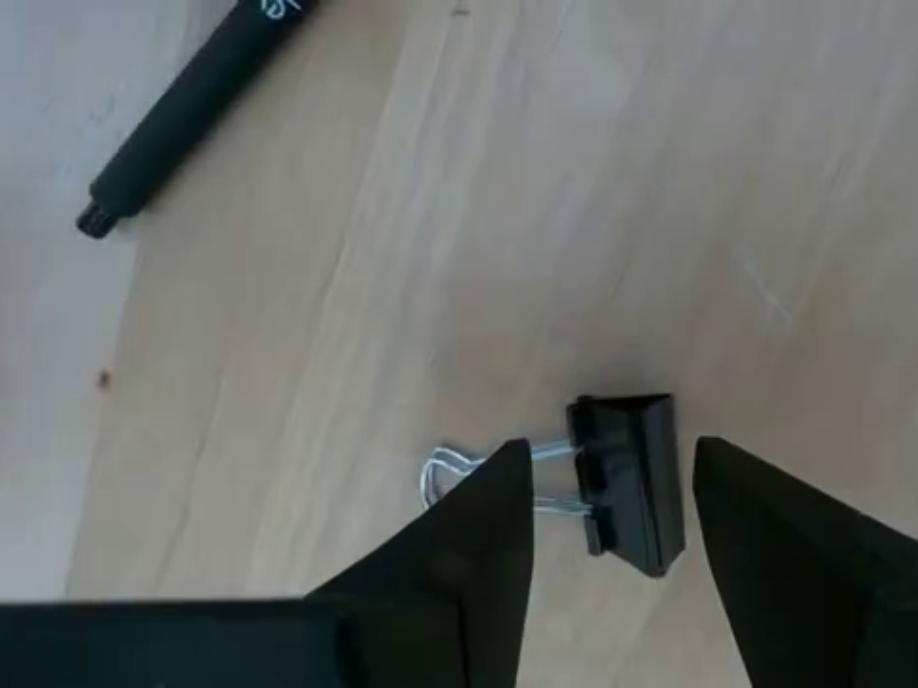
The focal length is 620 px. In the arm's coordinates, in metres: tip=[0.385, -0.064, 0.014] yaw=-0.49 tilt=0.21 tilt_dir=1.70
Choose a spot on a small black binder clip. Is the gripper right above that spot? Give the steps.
Small black binder clip: at (633, 476)
Where the gripper would land: (610, 443)
Error right in the picture: about 0.004 m
Error up in the picture: about -0.006 m
Picture right, in the arm's axes = (cos(yaw), sin(yaw)) = (cos(-0.49), sin(-0.49)) = (0.882, -0.471)
Picture up, in the arm's axes = (-sin(yaw), cos(yaw)) = (0.471, 0.882)
Move = error right * picture right + error up * picture up = 0.004 * (0.882, -0.471) + (-0.006) * (0.471, 0.882) = (0.001, -0.007) m
Target = tip + move = (0.385, -0.064) + (0.001, -0.007) = (0.386, -0.071) m
Distance to move = sqrt(0.001^2 + (-0.007)^2) = 0.007 m
Lined up (within 0.02 m)? 0.007 < 0.02, so yes
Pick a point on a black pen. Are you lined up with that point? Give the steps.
Black pen: at (203, 106)
Where the gripper would land: (610, 443)
Error right in the picture: about -0.084 m
Error up in the picture: about 0.066 m
Picture right, in the arm's axes = (cos(yaw), sin(yaw)) = (cos(-0.49), sin(-0.49)) = (0.882, -0.471)
Picture up, in the arm's axes = (-sin(yaw), cos(yaw)) = (0.471, 0.882)
Move = error right * picture right + error up * picture up = -0.084 * (0.882, -0.471) + 0.066 * (0.471, 0.882) = (-0.043, 0.098) m
Target = tip + move = (0.385, -0.064) + (-0.043, 0.098) = (0.342, 0.034) m
Distance to move = sqrt((-0.043)^2 + 0.098^2) = 0.107 m
Lined up (within 0.02 m)? 0.107 >= 0.02, so no
